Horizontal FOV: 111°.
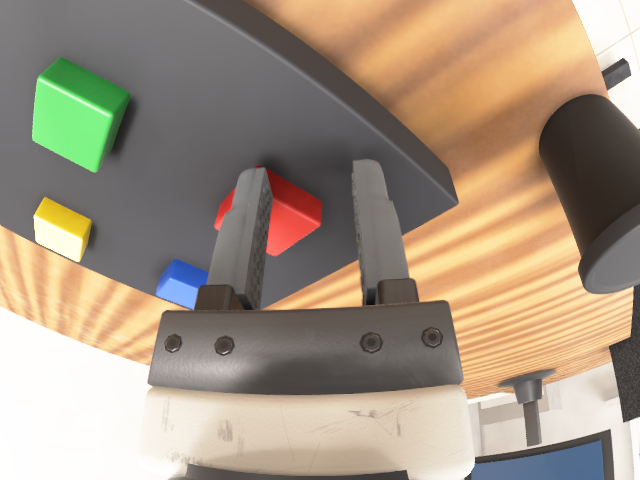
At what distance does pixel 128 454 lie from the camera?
847mm

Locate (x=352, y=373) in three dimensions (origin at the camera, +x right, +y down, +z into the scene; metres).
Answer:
(0.006, 0.026, 0.062)

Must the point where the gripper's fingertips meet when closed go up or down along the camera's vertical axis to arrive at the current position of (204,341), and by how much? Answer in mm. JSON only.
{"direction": "down", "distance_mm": 46}

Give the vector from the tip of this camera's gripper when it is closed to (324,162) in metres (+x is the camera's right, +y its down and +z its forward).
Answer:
(0.005, -0.009, 0.010)

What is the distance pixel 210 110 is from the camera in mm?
116

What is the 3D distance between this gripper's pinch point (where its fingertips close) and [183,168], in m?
0.061

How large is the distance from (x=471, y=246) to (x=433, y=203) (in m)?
0.127

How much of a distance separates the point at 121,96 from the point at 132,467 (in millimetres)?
1259

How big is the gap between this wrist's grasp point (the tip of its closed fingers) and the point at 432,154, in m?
0.071

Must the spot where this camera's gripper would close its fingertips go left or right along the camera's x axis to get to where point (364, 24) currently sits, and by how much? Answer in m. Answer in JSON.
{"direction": "right", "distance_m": 0.023}

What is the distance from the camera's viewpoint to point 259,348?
6.7cm

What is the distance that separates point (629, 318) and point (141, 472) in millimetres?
1471

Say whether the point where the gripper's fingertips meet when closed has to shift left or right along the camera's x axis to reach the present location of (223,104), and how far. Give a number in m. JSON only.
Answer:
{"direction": "left", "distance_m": 0.033}

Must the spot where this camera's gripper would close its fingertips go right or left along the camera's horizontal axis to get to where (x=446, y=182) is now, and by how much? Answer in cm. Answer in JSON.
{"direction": "right", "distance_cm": 6.6}

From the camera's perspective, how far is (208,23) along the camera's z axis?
3.42 inches

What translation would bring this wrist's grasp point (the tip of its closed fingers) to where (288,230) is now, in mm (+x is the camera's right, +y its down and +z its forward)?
(-11, 19, 26)

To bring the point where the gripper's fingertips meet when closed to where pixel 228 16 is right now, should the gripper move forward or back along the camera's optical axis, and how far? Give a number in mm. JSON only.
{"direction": "back", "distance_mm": 40}

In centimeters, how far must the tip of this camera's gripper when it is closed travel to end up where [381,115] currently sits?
4.2

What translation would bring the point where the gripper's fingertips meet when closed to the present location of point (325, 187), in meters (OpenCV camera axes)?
(0.006, 0.000, 0.022)

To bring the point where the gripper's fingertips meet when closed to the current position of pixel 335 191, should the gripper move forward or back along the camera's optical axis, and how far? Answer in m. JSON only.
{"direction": "forward", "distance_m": 0.024}
